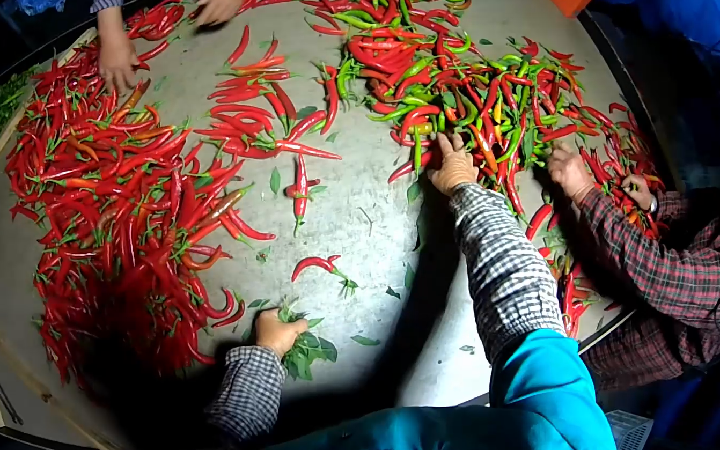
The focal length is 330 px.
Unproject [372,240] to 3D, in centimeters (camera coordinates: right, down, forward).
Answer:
(2.3, 2.9, 61.0)

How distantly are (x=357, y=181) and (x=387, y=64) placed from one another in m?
0.27

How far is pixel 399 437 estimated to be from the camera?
26.6cm

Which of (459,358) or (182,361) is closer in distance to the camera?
(182,361)

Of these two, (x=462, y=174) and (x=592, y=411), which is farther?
(x=462, y=174)

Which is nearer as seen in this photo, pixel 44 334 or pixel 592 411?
pixel 592 411

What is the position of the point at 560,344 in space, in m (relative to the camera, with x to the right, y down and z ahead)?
(0.188, 0.112, 0.251)

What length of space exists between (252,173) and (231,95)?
190 millimetres

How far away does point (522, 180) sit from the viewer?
2.218 feet

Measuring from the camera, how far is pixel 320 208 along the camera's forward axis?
0.61 m

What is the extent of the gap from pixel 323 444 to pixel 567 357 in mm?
251

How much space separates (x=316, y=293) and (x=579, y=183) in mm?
553

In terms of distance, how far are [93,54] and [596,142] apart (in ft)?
4.54

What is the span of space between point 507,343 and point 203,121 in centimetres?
66.2

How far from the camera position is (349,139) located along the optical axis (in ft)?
2.11

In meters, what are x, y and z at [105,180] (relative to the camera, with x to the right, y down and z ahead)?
(-0.486, -0.077, 0.492)

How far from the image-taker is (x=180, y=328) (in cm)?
49.8

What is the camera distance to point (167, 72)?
0.64 metres

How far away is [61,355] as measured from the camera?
44.3 centimetres

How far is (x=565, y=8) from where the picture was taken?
794mm

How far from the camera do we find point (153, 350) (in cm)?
48.0
